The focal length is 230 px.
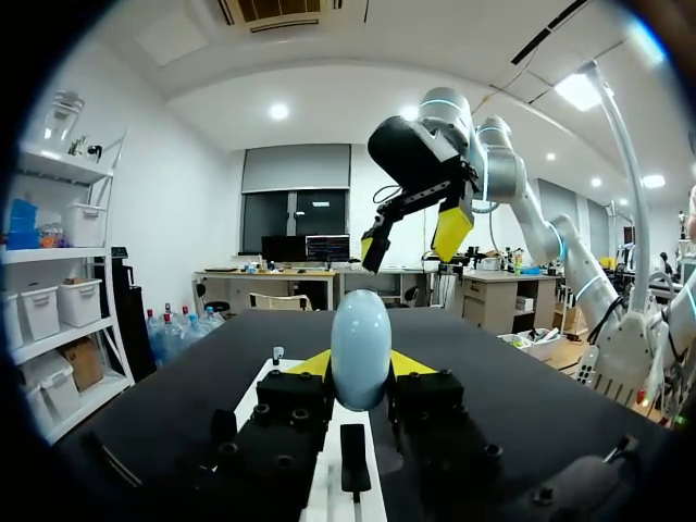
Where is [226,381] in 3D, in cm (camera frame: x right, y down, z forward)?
(-19.9, 17.4, 27.1)

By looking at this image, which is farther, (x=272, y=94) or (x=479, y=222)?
(x=479, y=222)

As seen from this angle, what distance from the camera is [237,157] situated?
275.4cm

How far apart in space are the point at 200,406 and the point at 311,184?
117.73 inches

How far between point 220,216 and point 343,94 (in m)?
2.202

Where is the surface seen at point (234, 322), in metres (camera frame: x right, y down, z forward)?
(-0.347, 0.159, 0.559)

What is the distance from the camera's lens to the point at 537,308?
1.660 meters

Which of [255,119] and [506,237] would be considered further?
[506,237]

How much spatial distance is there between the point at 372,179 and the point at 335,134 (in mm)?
785

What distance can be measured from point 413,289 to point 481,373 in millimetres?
1736

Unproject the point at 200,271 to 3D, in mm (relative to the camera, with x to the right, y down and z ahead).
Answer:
(-1867, 68, 2241)

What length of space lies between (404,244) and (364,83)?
76.81 inches

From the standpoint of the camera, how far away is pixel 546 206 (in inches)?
111.61

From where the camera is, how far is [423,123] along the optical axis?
0.830ft

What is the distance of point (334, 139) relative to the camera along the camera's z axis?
2.675 metres

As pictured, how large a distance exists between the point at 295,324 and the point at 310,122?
2478 mm

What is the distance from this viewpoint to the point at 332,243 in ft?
8.893

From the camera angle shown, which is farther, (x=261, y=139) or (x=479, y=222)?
(x=479, y=222)

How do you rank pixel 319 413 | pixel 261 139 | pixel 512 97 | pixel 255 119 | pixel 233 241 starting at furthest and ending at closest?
pixel 233 241, pixel 261 139, pixel 255 119, pixel 512 97, pixel 319 413

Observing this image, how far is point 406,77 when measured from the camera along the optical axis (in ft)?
4.781

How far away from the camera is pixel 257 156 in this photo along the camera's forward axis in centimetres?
280.4

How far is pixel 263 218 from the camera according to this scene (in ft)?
9.611

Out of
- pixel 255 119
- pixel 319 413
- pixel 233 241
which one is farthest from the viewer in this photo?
pixel 233 241
